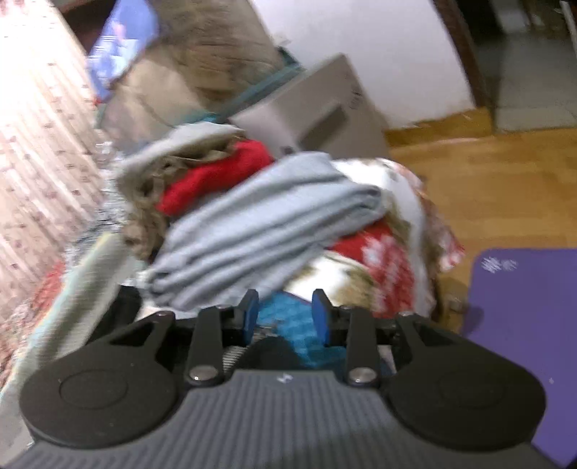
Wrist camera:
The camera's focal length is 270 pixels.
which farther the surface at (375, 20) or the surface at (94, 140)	the surface at (94, 140)
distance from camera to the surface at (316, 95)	59.6 cm
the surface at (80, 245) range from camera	94.3 cm
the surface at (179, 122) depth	67.1 cm
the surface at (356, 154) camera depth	71.1 cm
